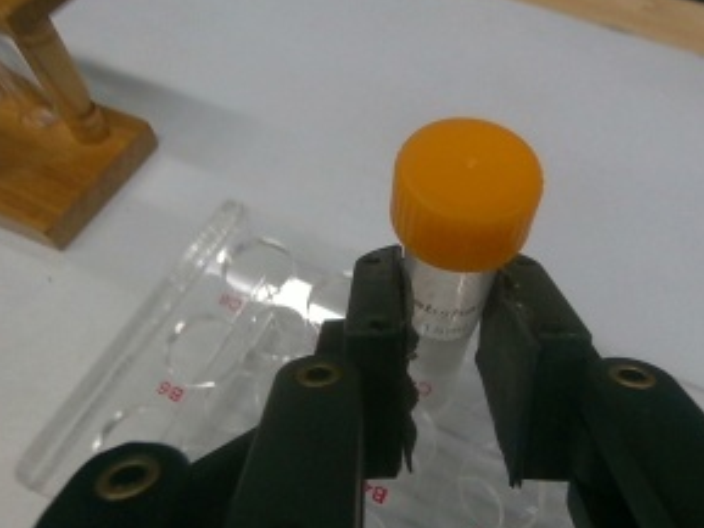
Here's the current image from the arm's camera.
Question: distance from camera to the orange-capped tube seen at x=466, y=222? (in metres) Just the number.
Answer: 0.067

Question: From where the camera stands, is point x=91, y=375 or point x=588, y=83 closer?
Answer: point x=91, y=375

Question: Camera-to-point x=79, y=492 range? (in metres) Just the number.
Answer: 0.057

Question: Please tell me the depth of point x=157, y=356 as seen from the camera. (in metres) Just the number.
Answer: 0.198

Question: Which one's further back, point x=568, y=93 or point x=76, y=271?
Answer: point x=568, y=93

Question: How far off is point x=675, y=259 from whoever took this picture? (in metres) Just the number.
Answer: 0.218

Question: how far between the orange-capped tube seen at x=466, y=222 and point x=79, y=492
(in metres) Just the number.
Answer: 0.053

